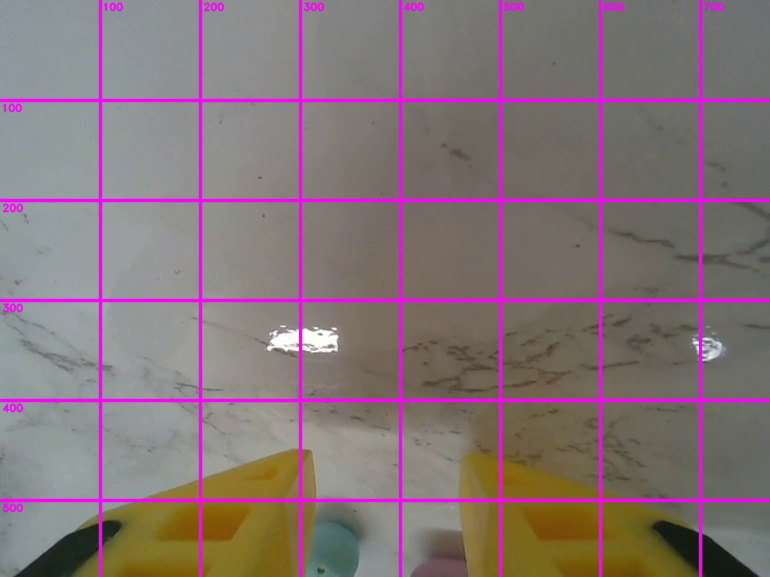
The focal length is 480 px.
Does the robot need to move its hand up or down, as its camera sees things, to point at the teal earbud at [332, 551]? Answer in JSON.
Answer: {"result": "down"}
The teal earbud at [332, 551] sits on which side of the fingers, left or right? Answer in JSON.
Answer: {"result": "left"}
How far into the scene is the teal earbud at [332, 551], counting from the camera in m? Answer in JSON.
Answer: {"result_m": 0.107}
